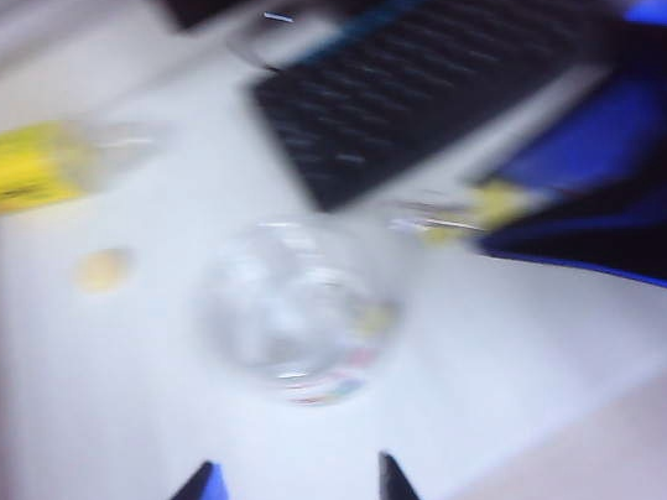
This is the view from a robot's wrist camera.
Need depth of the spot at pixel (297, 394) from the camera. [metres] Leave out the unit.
0.319
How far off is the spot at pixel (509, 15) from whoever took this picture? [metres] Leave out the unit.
0.433
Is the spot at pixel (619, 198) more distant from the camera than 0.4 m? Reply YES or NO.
NO
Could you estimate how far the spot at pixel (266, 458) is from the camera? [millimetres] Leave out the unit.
341
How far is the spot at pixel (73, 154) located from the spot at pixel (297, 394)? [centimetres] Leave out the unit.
29.2
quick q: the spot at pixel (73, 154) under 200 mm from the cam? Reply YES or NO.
NO
